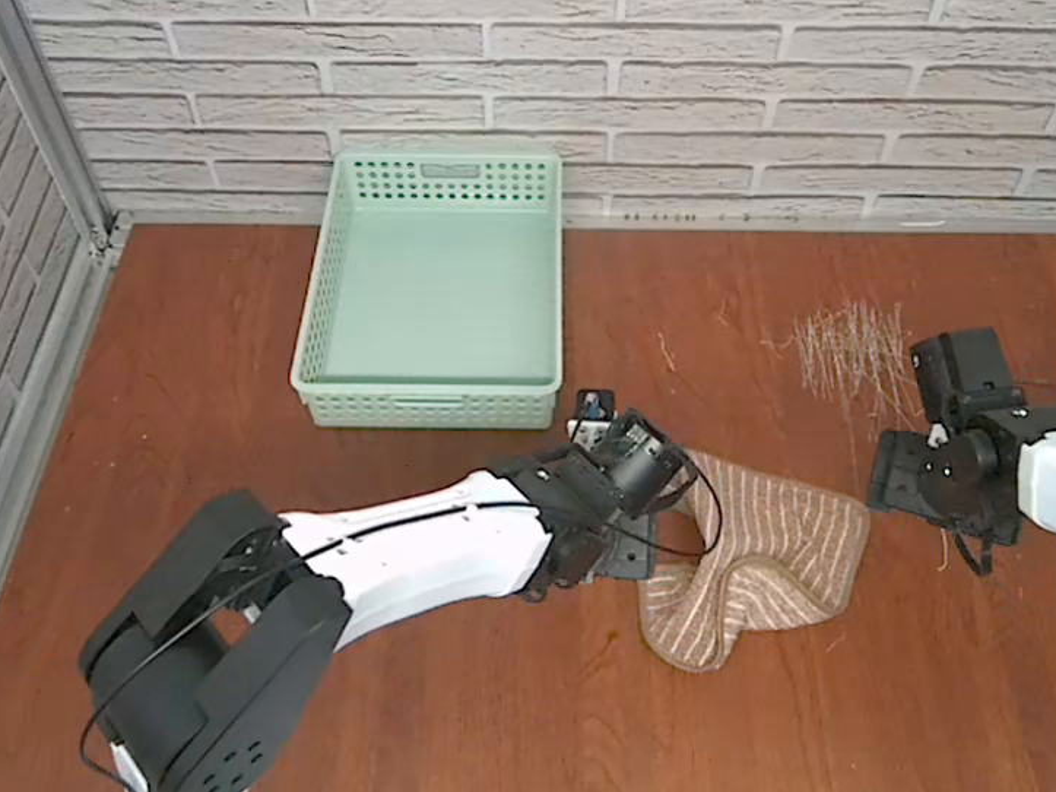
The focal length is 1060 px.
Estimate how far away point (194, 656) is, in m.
0.502
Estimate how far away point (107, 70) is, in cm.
111.2
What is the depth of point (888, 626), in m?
0.936
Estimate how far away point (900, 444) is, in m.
0.869
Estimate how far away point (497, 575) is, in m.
0.624
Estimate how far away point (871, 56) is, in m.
1.096
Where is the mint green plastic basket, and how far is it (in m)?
(438, 291), 1.174 m
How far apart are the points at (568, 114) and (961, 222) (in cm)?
49.4
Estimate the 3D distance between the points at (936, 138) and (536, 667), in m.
0.728
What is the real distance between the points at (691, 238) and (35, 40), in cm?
72.8
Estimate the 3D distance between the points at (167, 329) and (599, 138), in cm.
51.8
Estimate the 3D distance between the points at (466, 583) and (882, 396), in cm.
62.1
